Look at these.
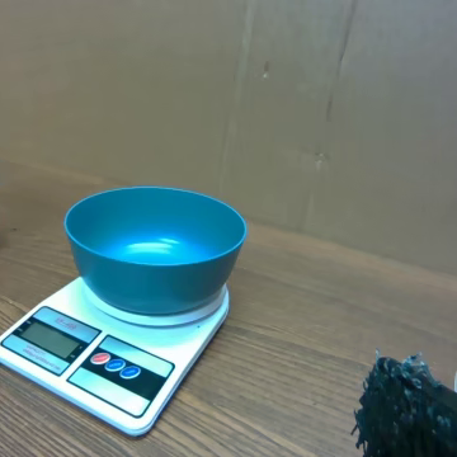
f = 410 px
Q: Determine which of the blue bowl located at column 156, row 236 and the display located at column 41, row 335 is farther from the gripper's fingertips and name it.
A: The blue bowl
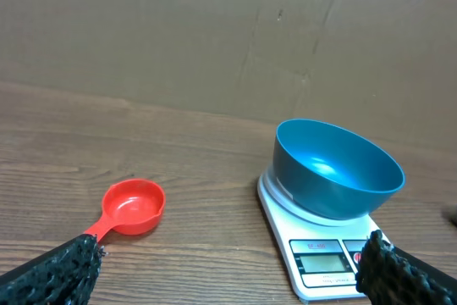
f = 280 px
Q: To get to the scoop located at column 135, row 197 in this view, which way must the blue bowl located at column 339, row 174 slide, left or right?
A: Left
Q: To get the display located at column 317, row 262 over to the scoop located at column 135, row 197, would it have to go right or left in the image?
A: Left
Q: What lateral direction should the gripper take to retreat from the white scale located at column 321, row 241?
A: Left
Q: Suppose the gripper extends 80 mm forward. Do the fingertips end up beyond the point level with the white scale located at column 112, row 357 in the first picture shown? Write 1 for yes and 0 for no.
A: 0
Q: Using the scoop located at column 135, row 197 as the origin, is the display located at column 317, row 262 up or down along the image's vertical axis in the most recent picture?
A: Down
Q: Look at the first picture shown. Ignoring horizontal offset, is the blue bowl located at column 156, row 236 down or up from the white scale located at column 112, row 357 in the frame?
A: Up
